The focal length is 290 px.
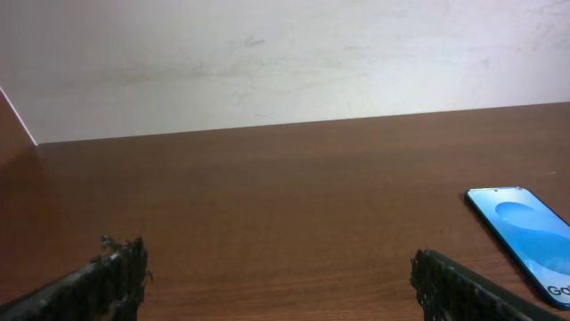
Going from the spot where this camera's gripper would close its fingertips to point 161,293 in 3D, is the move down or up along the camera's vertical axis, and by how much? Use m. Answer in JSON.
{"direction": "down", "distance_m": 0.100}

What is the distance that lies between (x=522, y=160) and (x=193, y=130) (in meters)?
0.605

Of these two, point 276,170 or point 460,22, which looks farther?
point 460,22

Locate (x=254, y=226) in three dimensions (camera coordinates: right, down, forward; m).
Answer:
(-0.039, 0.082, 0.362)

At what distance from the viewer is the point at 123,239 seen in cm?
36.1

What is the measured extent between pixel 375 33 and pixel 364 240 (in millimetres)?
397

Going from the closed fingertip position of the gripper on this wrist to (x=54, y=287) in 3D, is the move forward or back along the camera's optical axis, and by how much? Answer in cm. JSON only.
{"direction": "back", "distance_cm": 3.2}

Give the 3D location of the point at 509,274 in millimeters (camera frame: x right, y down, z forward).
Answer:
(215, 109, 274)

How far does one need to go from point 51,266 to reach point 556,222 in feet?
1.878

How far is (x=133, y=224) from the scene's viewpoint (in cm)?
38.6

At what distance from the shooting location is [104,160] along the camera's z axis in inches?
21.89

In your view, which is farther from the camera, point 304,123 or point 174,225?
point 304,123

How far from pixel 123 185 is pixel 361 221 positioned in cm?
37.8

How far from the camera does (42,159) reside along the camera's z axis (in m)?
0.583

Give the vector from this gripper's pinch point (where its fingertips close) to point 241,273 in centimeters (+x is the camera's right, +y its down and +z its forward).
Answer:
(-4.5, 8.4, 20.7)

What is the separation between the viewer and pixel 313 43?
0.547m

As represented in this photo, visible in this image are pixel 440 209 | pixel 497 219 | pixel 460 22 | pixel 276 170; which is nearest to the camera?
pixel 497 219

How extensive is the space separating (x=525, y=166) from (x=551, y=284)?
23.0cm

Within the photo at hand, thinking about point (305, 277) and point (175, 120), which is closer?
point (305, 277)

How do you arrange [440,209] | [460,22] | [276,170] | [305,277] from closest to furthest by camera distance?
[305,277] < [440,209] < [276,170] < [460,22]

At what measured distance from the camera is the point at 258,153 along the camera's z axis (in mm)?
526

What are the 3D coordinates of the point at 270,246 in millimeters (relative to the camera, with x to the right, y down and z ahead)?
(-18, 98, 332)

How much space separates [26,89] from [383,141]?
729 millimetres

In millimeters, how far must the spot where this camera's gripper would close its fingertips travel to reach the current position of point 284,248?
241

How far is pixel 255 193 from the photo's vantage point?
0.425 meters

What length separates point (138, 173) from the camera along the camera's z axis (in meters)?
0.501

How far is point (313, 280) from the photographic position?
28.8 cm
